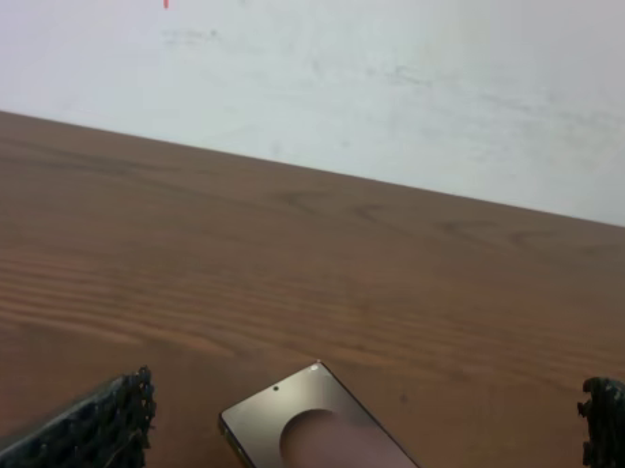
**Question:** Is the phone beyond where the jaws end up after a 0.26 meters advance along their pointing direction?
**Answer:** no

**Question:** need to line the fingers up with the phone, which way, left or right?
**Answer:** left

